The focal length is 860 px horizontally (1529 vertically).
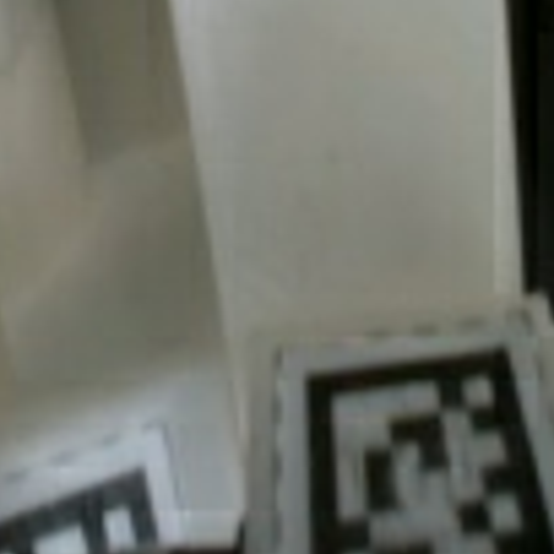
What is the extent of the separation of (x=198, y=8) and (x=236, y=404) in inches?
1.17

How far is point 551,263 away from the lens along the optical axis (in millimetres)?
199

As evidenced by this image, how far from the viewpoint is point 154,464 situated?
0.12 m

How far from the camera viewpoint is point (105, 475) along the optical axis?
11.6 cm

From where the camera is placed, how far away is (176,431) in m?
0.12

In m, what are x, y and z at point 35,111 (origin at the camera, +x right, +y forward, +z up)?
(-0.044, 0.163, 0.017)

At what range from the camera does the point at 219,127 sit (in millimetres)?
110

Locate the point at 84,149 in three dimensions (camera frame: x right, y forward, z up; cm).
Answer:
(-3.8, 17.6, 1.5)

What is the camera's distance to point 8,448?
0.380 ft

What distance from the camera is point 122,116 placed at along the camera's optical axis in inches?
7.00

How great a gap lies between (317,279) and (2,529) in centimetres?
4.4

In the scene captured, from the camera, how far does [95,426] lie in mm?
115

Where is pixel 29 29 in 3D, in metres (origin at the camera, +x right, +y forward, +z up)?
(-0.045, 0.161, 0.026)

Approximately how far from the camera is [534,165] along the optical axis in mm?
193
